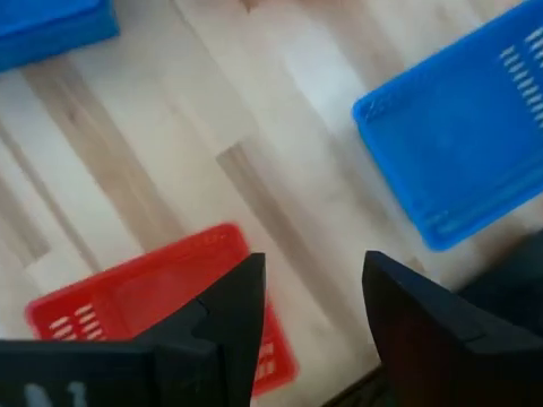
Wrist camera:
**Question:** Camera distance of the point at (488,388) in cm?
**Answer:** The point at (488,388) appears at a camera distance of 4.9 centimetres.

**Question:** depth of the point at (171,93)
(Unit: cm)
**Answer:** From where the picture was taken, the point at (171,93) is about 29.8 centimetres away.

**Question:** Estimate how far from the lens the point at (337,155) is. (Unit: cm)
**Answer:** The point at (337,155) appears at a camera distance of 29.8 centimetres.

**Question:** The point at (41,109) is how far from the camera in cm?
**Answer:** The estimated depth of the point at (41,109) from the camera is 30.0 centimetres.

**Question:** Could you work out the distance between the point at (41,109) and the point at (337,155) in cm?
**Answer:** The estimated distance from the point at (337,155) to the point at (41,109) is 24.2 centimetres.

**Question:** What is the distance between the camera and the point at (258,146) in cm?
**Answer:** In this image, the depth of the point at (258,146) is roughly 29.9 centimetres.

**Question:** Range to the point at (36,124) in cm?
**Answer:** The distance from the camera to the point at (36,124) is 30.0 centimetres.

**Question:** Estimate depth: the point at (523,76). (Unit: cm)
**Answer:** As far as I can tell, the point at (523,76) is 27.8 centimetres from the camera.

